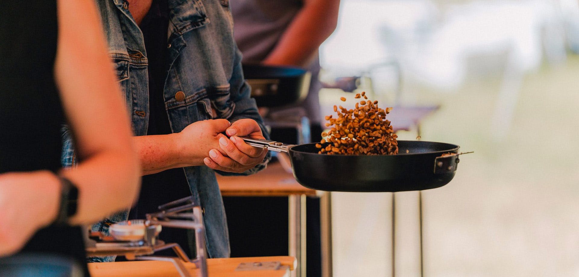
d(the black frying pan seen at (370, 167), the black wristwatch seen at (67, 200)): 20.9 in
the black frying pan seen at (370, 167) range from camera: 52.5 in
